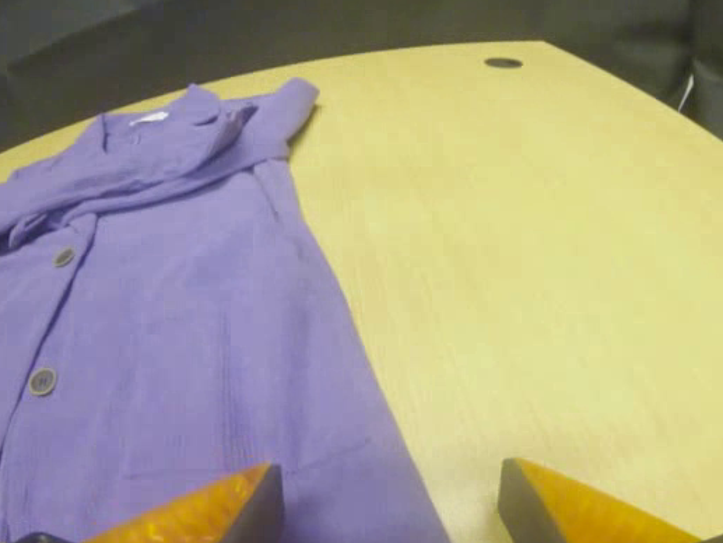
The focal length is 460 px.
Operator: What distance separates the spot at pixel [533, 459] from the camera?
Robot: roughly 15.8 cm
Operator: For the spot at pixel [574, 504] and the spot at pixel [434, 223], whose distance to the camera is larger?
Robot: the spot at pixel [434, 223]
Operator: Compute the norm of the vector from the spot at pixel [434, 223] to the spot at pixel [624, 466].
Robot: roughly 19.7 cm
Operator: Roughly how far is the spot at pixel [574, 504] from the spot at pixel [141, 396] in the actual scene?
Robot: roughly 19.6 cm
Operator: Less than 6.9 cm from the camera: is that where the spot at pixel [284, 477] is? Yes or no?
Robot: no
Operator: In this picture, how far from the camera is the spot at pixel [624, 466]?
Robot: roughly 14.5 cm
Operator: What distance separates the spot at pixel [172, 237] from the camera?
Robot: roughly 30.1 cm
